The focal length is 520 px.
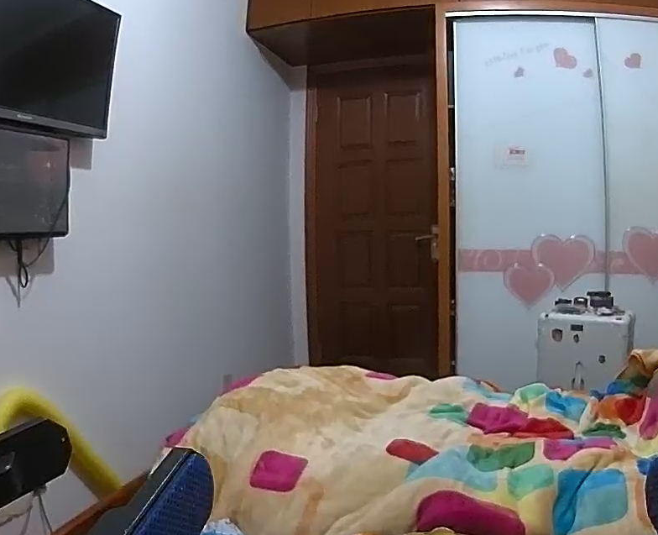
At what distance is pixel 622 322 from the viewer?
5.480ft

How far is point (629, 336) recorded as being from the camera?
1677 mm

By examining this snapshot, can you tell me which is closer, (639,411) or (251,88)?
(639,411)

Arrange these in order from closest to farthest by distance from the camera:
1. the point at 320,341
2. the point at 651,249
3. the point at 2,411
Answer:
the point at 2,411
the point at 651,249
the point at 320,341

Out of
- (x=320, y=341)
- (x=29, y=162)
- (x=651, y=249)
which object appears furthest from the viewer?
(x=320, y=341)

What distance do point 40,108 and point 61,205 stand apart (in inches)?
11.56

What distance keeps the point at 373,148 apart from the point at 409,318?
3.368 feet

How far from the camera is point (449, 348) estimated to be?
7.536 ft

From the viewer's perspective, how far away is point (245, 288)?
8.788 ft

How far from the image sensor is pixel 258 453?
0.882 m

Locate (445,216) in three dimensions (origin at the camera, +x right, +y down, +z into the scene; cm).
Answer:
(51.4, -23.2, 227.7)

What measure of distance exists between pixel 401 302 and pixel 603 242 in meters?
1.245

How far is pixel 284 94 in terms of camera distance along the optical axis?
10.191 ft

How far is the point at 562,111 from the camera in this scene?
2101mm

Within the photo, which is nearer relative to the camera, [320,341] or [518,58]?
[518,58]

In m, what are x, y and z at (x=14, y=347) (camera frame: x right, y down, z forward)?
(-0.922, 0.201, 1.291)

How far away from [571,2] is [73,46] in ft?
6.828

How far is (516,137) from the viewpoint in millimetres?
2186

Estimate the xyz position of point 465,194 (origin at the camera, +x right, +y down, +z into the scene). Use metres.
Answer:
(0.608, -0.336, 2.281)

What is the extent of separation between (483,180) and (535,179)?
23.6 cm

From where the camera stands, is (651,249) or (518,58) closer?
(651,249)

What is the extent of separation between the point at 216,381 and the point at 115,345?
0.728m

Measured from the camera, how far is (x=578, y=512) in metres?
0.631
